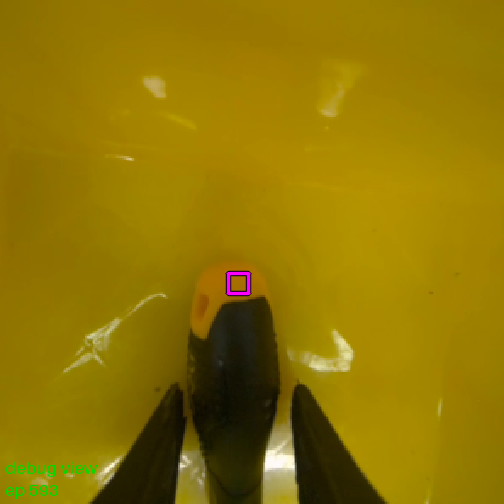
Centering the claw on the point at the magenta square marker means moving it zero centimetres right and four centimetres up.
